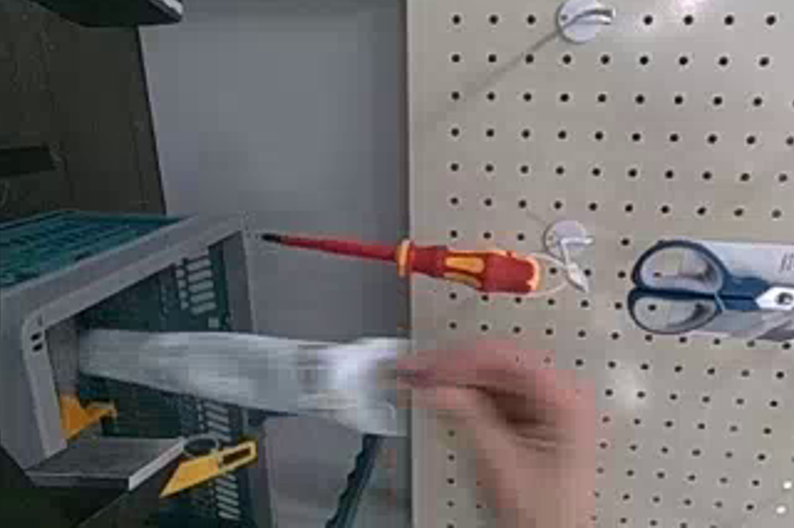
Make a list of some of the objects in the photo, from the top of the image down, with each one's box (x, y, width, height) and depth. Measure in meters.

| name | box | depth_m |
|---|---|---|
| gray plastic crate | [0, 211, 253, 317] | 0.423 |
| white hook | [543, 221, 50, 72] | 0.449 |
| red screwdriver | [261, 233, 280, 62] | 0.378 |

